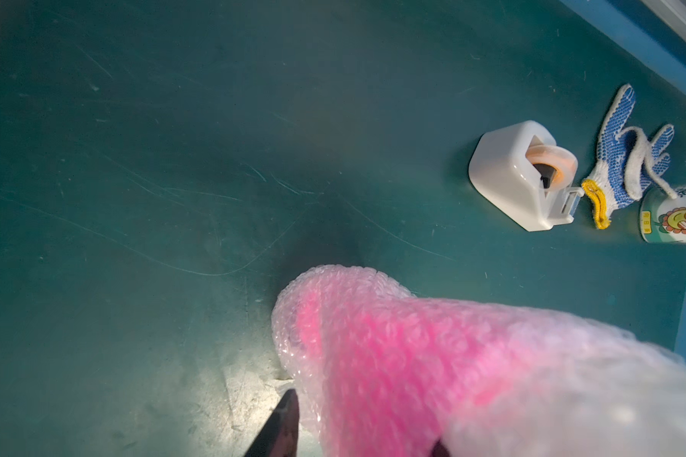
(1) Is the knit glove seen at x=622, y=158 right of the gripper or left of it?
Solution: right
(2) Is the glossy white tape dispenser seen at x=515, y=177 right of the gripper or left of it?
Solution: right
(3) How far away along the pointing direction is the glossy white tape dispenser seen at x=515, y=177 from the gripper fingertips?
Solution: ~15.3 centimeters
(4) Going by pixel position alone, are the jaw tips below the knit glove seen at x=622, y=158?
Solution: yes
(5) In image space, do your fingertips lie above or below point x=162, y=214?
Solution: below
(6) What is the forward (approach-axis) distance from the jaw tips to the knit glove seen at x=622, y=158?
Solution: ~27.4 centimeters
